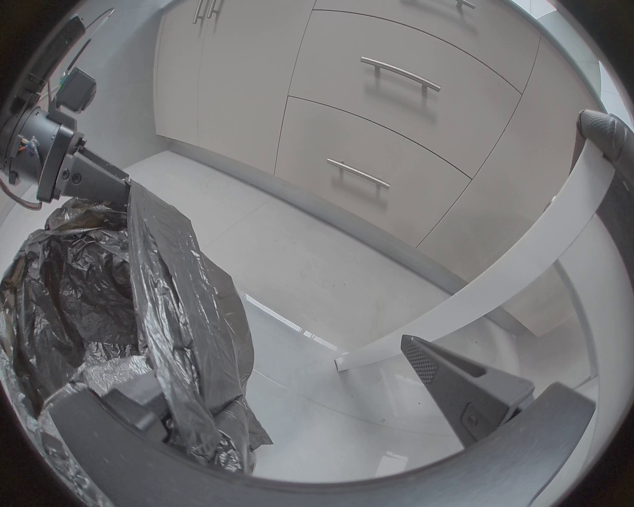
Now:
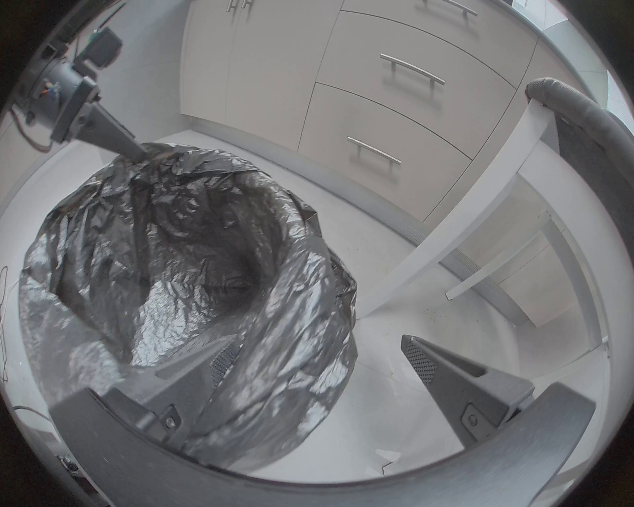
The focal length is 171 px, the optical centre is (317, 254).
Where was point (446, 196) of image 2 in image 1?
[441, 220]
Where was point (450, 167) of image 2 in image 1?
[446, 188]
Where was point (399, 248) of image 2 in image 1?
[390, 273]
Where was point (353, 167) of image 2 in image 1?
[336, 191]
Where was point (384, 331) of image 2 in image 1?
[375, 377]
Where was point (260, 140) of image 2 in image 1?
[235, 161]
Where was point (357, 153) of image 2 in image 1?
[340, 176]
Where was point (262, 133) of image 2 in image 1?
[236, 156]
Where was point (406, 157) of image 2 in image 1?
[395, 179]
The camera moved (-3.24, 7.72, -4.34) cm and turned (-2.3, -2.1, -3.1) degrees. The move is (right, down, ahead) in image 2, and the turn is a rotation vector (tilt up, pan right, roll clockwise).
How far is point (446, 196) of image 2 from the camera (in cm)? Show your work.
Same point in image 1: (441, 220)
Lens distortion: too large to triangulate
Estimated depth: about 38.2 cm
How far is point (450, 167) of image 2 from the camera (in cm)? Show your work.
Same point in image 1: (446, 188)
Lens distortion: too large to triangulate
Estimated depth: about 33.3 cm
